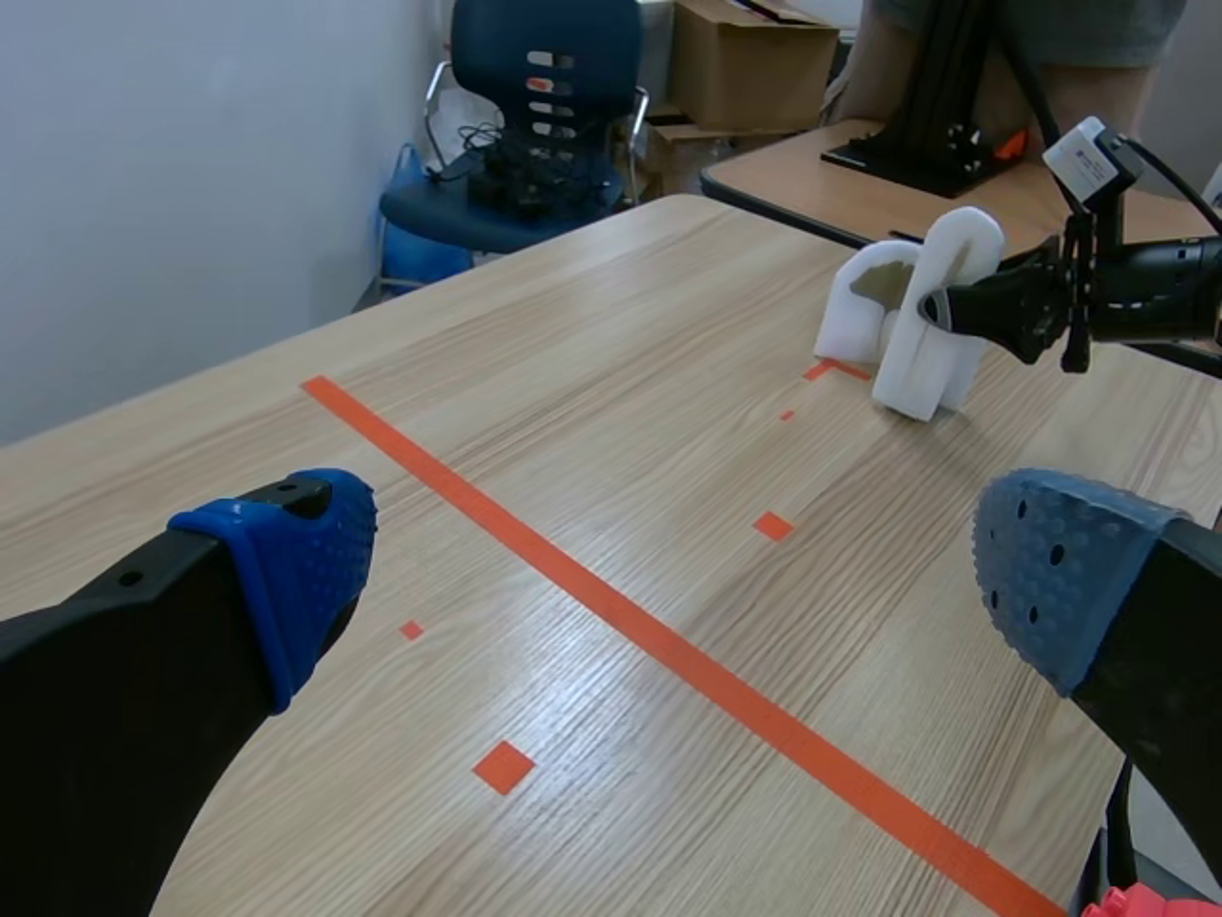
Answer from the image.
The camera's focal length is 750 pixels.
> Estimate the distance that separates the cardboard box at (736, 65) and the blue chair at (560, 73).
0.493 meters
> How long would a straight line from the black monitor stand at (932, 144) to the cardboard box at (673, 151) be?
0.911 meters
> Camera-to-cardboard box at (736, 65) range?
1.703 meters
